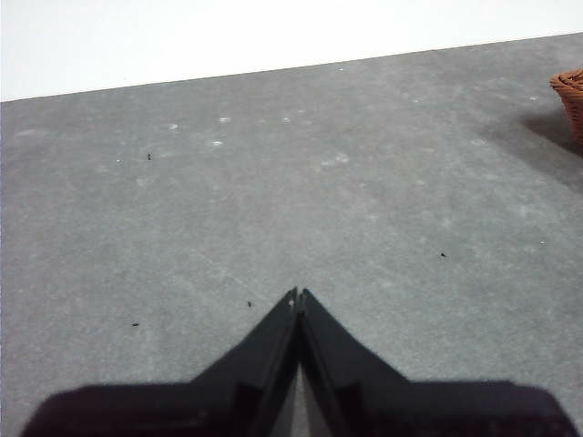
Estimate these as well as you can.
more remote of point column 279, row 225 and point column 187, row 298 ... point column 279, row 225
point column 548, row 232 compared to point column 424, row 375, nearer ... point column 424, row 375
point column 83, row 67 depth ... 65.5 centimeters
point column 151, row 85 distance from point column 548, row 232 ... 61.3 centimeters
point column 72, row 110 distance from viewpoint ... 60.1 centimeters
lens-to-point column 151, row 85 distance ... 68.6 centimeters
